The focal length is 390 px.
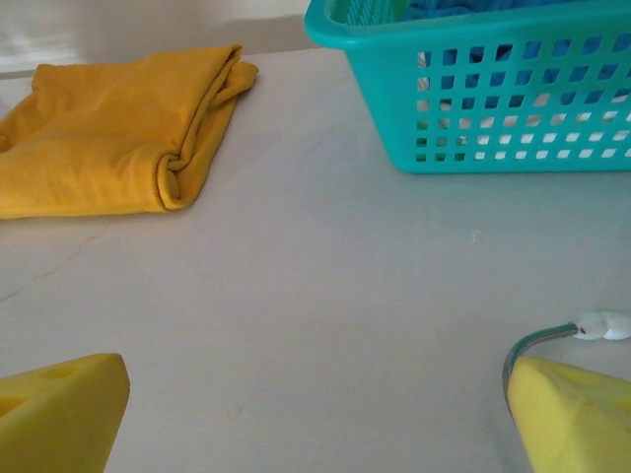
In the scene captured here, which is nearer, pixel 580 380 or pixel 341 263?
pixel 580 380

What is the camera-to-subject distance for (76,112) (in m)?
0.339

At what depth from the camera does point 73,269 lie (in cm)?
24.7

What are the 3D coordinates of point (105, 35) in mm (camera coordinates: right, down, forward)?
(-248, -238, 455)

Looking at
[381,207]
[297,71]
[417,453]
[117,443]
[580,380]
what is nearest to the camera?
[580,380]

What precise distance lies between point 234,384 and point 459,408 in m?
0.098

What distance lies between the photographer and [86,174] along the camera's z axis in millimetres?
259

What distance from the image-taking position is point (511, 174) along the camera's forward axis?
23.0 centimetres

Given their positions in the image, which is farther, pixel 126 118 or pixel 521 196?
pixel 126 118

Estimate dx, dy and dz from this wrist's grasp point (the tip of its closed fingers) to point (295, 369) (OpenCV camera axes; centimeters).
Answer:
(-1.0, 2.7, 8.3)

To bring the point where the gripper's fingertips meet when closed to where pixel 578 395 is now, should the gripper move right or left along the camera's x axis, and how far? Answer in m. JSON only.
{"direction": "right", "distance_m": 0.048}

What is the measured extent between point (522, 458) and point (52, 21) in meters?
0.601

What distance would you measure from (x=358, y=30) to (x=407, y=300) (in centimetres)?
12.3

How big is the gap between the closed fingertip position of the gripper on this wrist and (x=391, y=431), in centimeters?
8.0

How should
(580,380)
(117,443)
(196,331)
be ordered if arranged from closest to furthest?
(580,380) < (117,443) < (196,331)

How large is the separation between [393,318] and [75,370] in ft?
0.449

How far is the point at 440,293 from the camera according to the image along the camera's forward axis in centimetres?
18.9

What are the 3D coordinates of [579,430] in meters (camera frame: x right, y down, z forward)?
(0.049, 0.036, 0.071)

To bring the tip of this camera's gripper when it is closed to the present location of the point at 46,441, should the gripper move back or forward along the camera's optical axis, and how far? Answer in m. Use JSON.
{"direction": "back", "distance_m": 0.026}

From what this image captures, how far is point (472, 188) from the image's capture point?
22.9 centimetres

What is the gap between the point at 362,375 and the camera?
0.170 m

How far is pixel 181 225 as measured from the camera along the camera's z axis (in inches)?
10.07

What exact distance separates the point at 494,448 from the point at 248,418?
98 millimetres

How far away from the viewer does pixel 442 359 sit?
16.8cm

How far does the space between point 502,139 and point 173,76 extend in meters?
0.264

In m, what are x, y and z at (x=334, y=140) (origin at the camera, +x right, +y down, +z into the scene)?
(0.015, -0.071, 0.285)

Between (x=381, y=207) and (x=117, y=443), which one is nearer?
(x=117, y=443)
